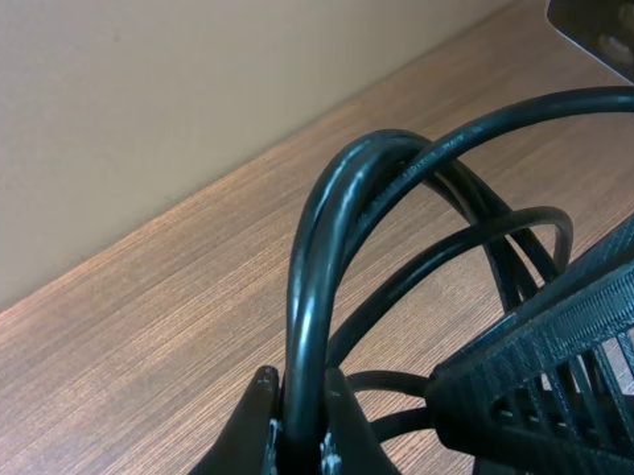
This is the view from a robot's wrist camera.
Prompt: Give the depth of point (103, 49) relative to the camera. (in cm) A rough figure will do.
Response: Around 38cm

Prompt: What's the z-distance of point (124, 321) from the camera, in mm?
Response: Around 425mm

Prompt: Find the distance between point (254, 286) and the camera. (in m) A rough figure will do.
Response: Around 0.43m

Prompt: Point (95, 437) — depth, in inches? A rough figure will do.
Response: Around 14in

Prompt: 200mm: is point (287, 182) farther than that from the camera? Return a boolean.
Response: True

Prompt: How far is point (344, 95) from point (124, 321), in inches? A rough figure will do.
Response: Around 16in

